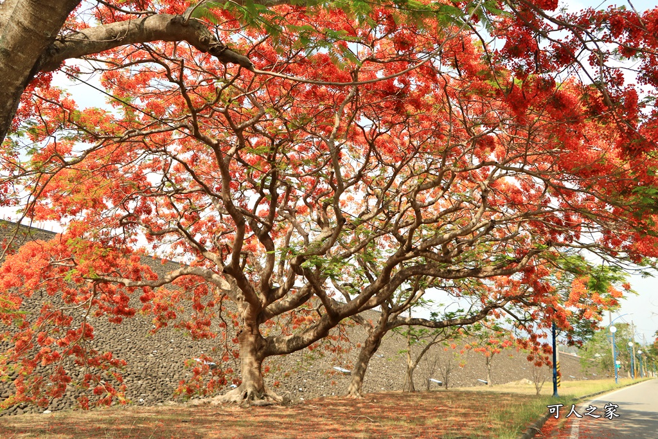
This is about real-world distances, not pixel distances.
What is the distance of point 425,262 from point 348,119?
4.12 m

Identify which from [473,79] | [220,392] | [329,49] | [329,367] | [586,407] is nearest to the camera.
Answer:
[329,49]

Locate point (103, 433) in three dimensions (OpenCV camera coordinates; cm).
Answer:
(-310, 294, 647)

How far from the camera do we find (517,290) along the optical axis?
12.8 m

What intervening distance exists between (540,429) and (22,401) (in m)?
10.3

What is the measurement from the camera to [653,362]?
62531mm

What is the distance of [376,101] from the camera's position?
802 cm

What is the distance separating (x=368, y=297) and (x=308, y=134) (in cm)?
326

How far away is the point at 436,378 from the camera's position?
30297 mm

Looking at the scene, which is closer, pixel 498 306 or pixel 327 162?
pixel 327 162

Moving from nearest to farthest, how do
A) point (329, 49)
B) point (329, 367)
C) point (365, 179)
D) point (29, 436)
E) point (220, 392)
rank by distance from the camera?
point (329, 49) < point (29, 436) < point (365, 179) < point (220, 392) < point (329, 367)

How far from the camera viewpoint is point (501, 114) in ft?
26.9

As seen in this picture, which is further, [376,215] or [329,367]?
[329,367]

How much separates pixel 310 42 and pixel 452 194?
757 centimetres

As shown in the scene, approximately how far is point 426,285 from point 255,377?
518cm

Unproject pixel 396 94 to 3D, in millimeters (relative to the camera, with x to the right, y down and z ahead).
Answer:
(1104, -2040, 7680)

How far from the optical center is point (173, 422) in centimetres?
780

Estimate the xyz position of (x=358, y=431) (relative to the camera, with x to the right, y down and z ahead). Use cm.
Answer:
(45, 324, 721)

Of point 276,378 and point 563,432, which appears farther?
point 276,378

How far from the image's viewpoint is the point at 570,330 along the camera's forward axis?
14094 mm

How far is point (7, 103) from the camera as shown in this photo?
313 cm

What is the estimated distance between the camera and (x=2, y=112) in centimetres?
309

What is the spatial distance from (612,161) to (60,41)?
314 inches
